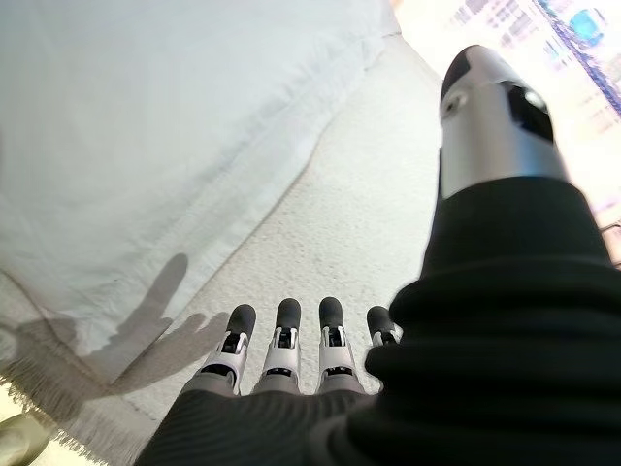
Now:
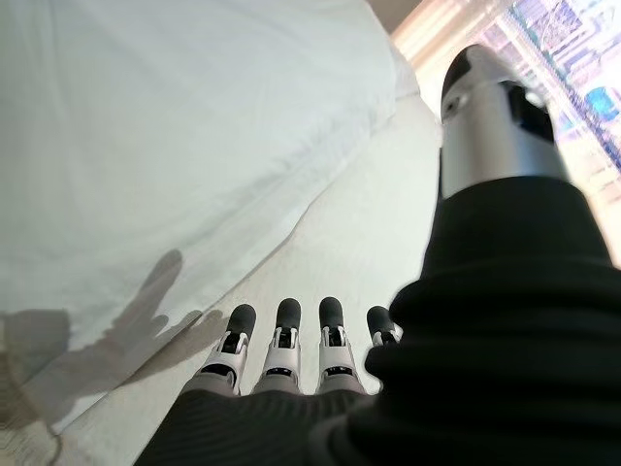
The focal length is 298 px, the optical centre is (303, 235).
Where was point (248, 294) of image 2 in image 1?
[286, 227]
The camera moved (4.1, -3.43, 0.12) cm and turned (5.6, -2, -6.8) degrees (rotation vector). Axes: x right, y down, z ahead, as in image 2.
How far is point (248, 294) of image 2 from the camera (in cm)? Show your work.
Match in image 1: (286, 227)
Lens distortion: small
With the camera's turn undone = (286, 227) rotated by (-5.6, 2, 6.8) degrees = (296, 255)
Parallax in x = 296 - 248 = 48 px
Pixels from centre = 296 - 303 = -7 px
Depth = (focal length · move right - pixels from centre · move ahead) / parallax = (298 · 4.1 - (-7) · 0.12) / 48 = (1221.8 - (-0.84)) / 48 = 1222.64 / 48 = 25.5 cm
